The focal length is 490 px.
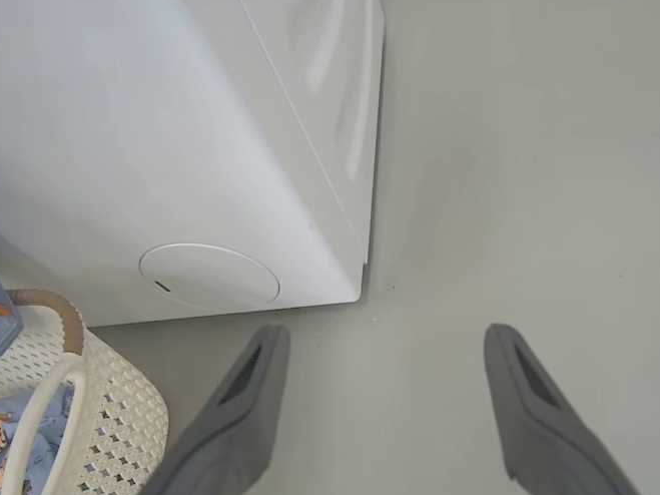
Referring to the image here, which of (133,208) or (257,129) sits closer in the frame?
(257,129)

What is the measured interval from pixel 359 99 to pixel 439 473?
32.3cm

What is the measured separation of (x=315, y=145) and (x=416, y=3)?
0.41m

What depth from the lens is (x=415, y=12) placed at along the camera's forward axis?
2.038 feet

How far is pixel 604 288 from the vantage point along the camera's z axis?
35.8cm

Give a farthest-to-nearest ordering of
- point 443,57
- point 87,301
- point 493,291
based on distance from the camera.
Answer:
point 443,57, point 87,301, point 493,291

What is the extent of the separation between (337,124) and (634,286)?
0.26 metres

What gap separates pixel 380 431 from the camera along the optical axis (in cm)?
36.4

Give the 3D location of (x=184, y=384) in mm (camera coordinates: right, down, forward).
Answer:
(-131, 123, 448)

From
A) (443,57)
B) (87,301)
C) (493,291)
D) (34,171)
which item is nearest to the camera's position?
(34,171)

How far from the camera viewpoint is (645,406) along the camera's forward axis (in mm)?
308

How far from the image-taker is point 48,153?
28.7 cm

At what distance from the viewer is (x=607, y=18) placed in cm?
50.1

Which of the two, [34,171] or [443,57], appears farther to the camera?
[443,57]

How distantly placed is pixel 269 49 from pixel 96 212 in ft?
0.52

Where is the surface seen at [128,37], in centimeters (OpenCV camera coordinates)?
(-8.8, -9.2, 22.1)

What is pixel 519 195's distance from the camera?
1.403ft

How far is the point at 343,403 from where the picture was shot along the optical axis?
1.267 feet

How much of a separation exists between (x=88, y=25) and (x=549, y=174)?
368 mm

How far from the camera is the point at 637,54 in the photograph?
0.46 m

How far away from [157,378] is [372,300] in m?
0.21

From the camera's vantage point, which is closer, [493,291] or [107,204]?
[107,204]

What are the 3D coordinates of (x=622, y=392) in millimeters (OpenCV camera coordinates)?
(200, 100, 317)
